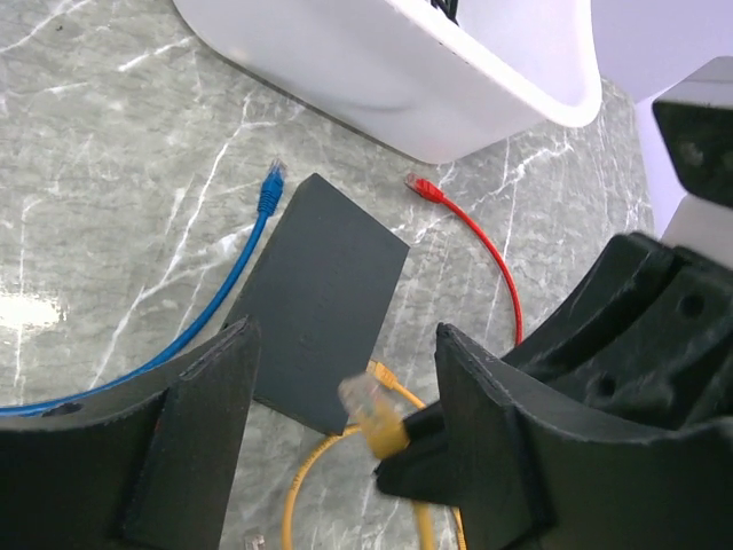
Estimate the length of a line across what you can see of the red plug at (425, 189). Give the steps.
True size ~ 4.3 cm
Opposite edges: (406, 176), (443, 201)
Size in the image = sqrt((443 - 406)**2 + (201 - 176)**2) = 45 px
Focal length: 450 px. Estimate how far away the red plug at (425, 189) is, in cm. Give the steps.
Depth = focal length * true size / size in the image = 450 * 4.3 / 45 = 43.0 cm
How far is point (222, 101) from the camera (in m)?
0.325
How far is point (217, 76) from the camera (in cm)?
32.6
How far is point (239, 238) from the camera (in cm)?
30.9
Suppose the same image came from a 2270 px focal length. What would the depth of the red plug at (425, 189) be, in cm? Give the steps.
Depth = focal length * true size / size in the image = 2270 * 4.3 / 45 = 216.9 cm
